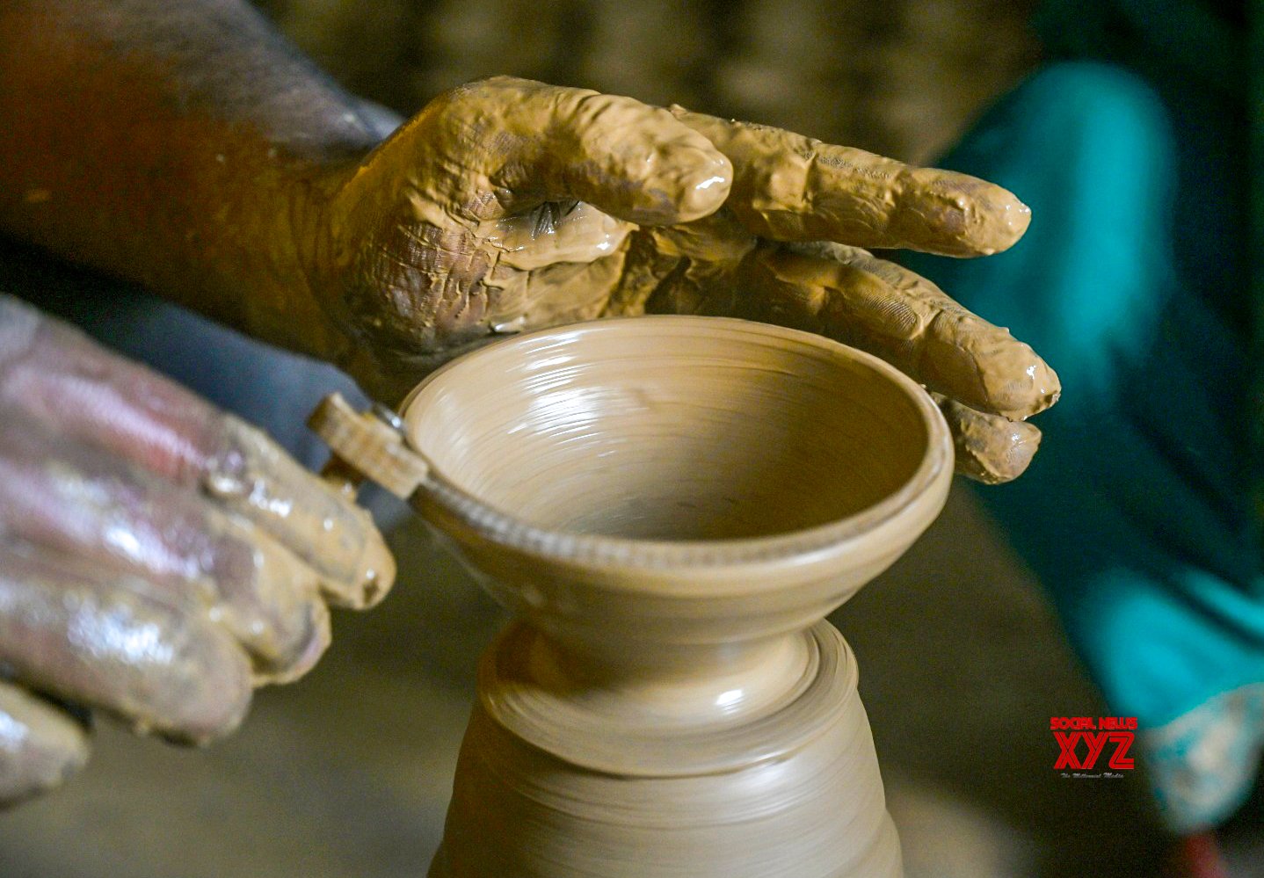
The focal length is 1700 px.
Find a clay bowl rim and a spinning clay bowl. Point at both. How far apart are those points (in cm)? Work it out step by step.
Clay bowl rim: pixel (684, 549), depth ≈ 35.3 cm
Spinning clay bowl: pixel (677, 479), depth ≈ 45.4 cm
Offset in the image plane ≈ 1.2 cm
Depth offset = 45.4 - 35.3 = 10.1 cm
Total distance = sqrt(offset in the image plane^2 + depth offset^2) = sqrt(1.2^2 + 10.1^2) = 10.2 cm
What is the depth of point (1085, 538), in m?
0.536
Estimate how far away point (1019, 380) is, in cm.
44.4
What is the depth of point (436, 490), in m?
0.372
